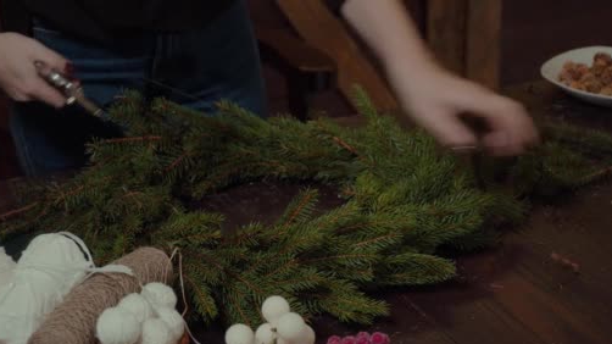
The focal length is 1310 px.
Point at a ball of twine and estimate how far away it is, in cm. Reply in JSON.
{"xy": [89, 305], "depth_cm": 132.0}
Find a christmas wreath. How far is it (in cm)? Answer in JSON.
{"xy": [304, 238], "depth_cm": 147.8}
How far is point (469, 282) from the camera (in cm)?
152.1
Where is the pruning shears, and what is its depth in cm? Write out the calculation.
Position in the image: (70, 89)
Opposite edges: (35, 62), (109, 118)
Span in the image = √((109 - 35)² + (118 - 62)²) = 93 px
Real span ≈ 11.7 cm
Depth = focal length × real span / span in the image = 1310 × 11.7 / 93 = 164.8 cm
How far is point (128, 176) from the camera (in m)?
1.635
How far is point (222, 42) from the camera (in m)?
1.937
